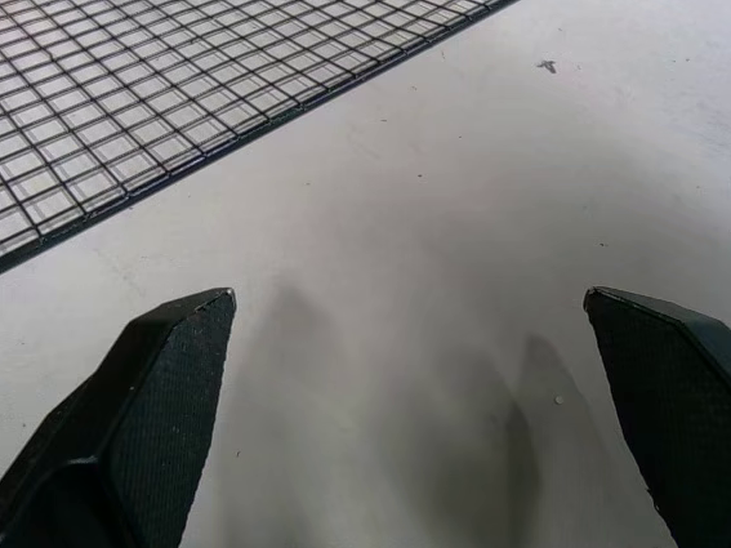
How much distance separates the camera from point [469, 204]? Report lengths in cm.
About 14.8 cm.

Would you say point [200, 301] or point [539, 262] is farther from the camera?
Point [539, 262].

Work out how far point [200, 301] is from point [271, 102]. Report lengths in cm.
About 11.0 cm.

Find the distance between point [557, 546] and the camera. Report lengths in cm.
About 9.2 cm.

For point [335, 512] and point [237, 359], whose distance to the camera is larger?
Point [237, 359].

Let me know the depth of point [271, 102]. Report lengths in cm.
About 17.8 cm.

